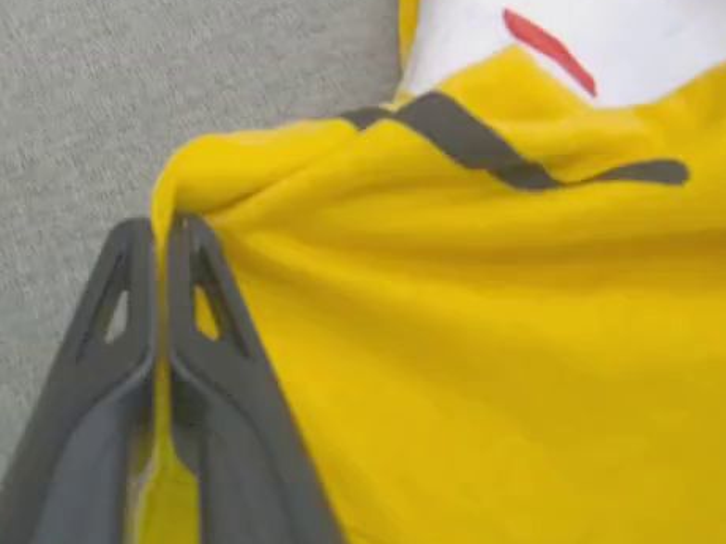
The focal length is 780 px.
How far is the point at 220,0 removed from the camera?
19.9cm

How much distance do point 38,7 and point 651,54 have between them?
0.152 meters

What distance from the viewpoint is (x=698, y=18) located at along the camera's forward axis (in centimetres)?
18.8

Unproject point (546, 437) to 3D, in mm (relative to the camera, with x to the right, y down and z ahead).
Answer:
(28, 26, 141)

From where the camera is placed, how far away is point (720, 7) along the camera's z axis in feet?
0.616

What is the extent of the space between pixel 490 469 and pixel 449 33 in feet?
0.282

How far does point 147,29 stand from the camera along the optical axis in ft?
0.633

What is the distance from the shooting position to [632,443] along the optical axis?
0.141 metres

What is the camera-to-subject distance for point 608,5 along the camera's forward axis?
0.617 ft

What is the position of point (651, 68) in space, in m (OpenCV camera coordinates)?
(0.059, -0.044, 0.182)

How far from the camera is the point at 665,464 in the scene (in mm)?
142

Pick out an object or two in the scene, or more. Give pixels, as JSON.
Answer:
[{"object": "garment", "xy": [630, 361]}]

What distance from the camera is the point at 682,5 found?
19.0 centimetres

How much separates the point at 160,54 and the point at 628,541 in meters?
0.141

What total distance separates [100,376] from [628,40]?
15.0 cm
